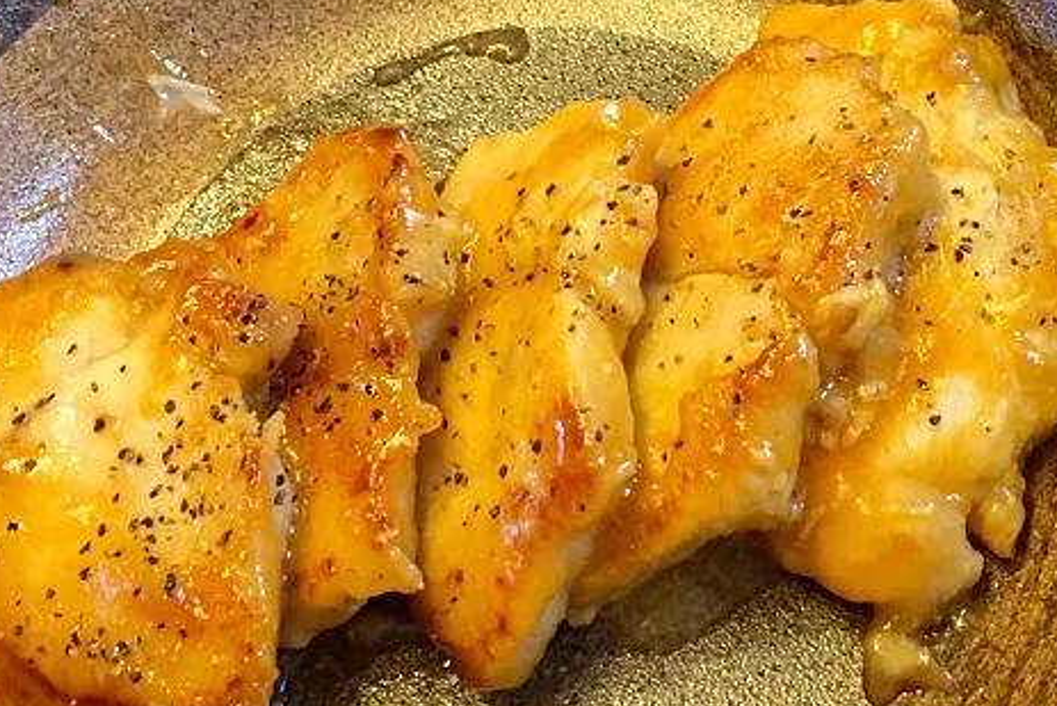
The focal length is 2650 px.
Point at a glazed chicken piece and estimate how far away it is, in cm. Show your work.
Position in the image: (964, 334)
Endpoints: (916, 677), (998, 46)
Size in pixels = √((998 - 916)² + (677 - 46)²) = 636 px
Actual size ≈ 8.8 cm
Distance = focal length × actual size / size in pixels = 2650 × 8.8 / 636 = 36.7 cm
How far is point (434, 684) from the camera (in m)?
0.364
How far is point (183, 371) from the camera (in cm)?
35.8
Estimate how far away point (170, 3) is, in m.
0.420
